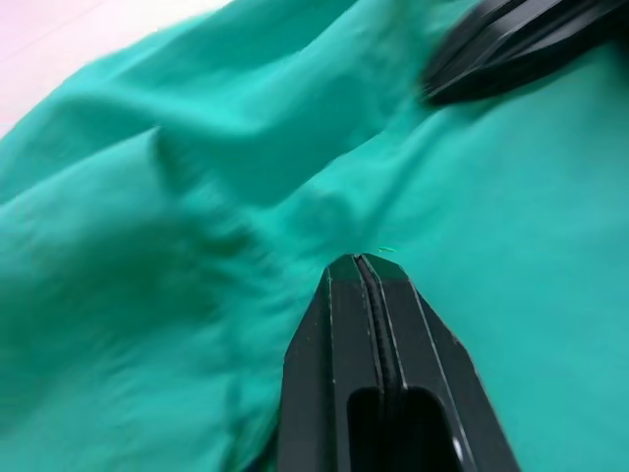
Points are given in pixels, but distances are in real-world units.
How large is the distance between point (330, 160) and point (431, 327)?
0.059m

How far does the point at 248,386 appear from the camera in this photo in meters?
0.077

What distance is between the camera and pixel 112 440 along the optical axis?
7.6cm

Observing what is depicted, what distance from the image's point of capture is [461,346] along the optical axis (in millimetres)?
65

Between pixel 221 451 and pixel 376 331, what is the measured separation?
0.124 feet

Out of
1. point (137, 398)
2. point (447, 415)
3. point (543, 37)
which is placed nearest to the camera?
point (447, 415)

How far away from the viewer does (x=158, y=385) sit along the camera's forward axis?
0.265ft

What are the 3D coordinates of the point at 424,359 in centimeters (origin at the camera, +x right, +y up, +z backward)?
(1.7, -2.0, -6.1)

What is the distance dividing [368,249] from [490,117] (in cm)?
5.6

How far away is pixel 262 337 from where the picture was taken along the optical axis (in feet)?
0.277

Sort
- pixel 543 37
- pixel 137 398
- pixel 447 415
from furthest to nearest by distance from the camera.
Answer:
pixel 543 37 → pixel 137 398 → pixel 447 415

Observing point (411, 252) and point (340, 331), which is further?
point (411, 252)

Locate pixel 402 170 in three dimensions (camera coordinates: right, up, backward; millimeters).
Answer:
(24, 18, -106)

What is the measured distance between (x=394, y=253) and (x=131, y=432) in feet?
0.231

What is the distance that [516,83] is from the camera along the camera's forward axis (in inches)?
4.52

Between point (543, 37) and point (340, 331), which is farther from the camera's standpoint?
point (543, 37)

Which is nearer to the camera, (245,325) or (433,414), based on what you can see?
(433,414)

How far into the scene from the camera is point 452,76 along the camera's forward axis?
11.8cm

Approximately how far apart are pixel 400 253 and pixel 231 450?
0.059m

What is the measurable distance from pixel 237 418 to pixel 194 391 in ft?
0.037

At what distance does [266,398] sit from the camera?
0.247ft

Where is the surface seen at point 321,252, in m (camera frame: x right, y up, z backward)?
(0.002, -0.004, -0.096)

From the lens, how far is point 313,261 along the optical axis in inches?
3.74
